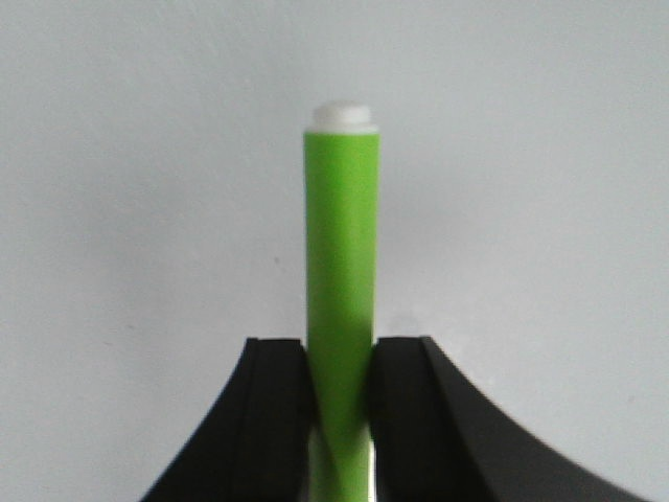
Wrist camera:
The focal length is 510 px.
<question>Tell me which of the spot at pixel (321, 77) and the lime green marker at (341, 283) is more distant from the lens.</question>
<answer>the spot at pixel (321, 77)</answer>
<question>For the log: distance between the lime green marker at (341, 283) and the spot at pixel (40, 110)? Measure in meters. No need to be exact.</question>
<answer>0.15 m</answer>
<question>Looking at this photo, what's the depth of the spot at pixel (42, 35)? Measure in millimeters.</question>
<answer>181 mm</answer>
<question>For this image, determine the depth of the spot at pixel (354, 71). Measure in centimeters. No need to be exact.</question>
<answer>18 cm</answer>
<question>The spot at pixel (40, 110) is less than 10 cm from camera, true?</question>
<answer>nope</answer>
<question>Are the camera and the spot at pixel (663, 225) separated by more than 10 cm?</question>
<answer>yep</answer>
